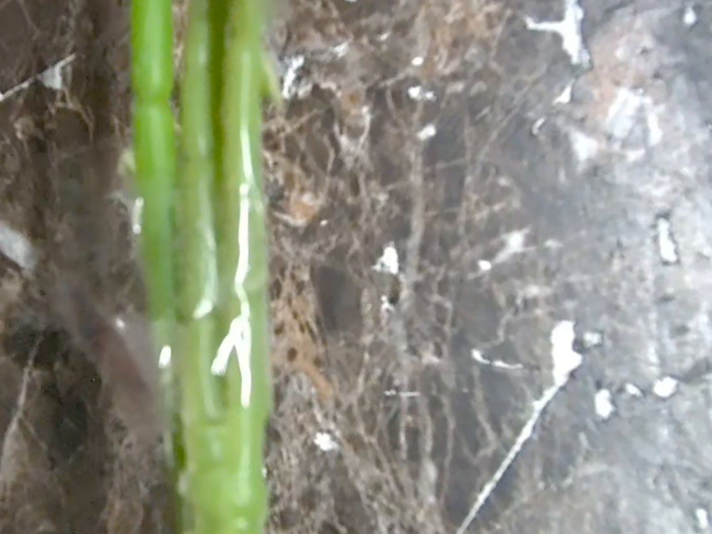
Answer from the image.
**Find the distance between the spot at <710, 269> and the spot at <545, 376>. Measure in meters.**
Around 0.034 m.

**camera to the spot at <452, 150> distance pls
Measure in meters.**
Around 0.130 m.

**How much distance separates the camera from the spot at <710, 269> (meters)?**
Around 0.130 m.

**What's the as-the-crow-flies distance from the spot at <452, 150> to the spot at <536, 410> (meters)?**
Around 0.047 m.

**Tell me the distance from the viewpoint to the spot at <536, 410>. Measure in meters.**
Around 0.124 m.

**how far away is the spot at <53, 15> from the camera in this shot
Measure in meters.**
Around 0.130 m.

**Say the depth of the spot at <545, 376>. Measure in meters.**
Around 0.125 m.

